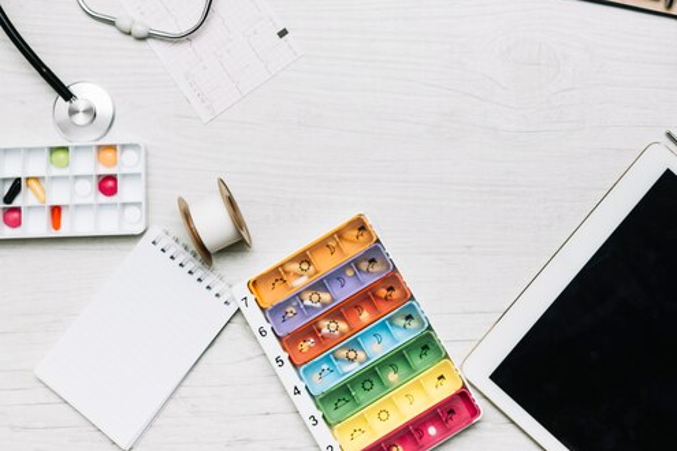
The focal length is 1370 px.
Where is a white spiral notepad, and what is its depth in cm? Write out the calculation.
Location: (140, 336)
Edge pixels: (82, 413), (197, 257)
Size in the image = √((197 − 82)² + (413 − 257)²) = 194 px
Real size ≈ 14.5 cm
Depth = focal length × real size / size in the image = 1370 × 14.5 / 194 = 102.4 cm
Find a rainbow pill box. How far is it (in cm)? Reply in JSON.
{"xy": [356, 354], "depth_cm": 103.2}
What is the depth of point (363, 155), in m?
1.05
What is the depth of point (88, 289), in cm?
103.4
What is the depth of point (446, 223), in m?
1.04
